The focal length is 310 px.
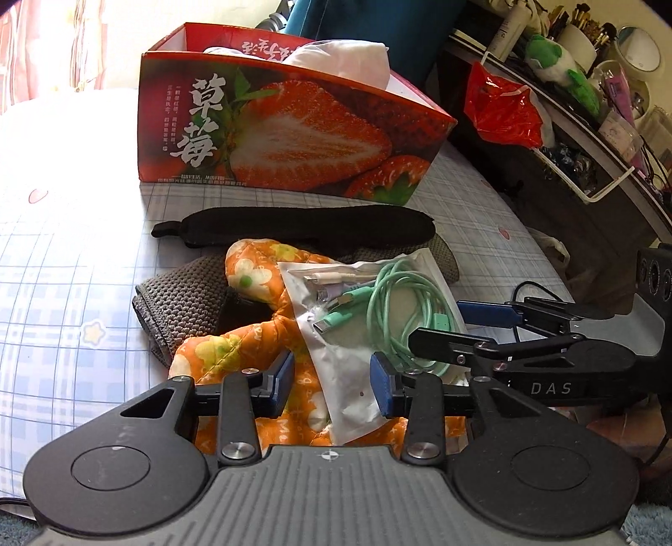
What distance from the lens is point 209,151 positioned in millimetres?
251

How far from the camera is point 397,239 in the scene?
269 millimetres

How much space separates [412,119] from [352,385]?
9.96 inches

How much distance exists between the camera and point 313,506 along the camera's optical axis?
0.146ft

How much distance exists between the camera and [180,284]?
17.7 centimetres

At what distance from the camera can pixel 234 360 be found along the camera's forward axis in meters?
0.146

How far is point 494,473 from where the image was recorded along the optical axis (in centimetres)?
4.8

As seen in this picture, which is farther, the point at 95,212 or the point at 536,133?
the point at 536,133

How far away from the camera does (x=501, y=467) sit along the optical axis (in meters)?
0.049

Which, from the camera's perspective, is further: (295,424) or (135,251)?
(135,251)

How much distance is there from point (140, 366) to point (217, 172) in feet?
0.627

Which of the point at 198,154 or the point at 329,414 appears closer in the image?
the point at 329,414

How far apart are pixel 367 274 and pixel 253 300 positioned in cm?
7.0

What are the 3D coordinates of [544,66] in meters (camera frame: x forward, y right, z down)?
(0.411, 0.439, -0.447)

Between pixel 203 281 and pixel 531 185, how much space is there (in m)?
0.970

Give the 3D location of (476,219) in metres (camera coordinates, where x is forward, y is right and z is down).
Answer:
(0.438, 0.223, -0.098)

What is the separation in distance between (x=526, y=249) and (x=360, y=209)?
0.336 meters

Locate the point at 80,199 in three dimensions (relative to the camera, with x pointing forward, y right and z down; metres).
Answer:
(0.214, -0.232, -0.078)

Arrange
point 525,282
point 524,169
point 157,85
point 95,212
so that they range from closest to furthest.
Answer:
point 157,85, point 95,212, point 525,282, point 524,169

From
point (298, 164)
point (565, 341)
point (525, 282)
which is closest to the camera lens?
point (565, 341)

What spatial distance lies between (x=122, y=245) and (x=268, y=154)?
0.153m

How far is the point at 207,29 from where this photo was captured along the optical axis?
298 mm

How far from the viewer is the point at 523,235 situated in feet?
1.577
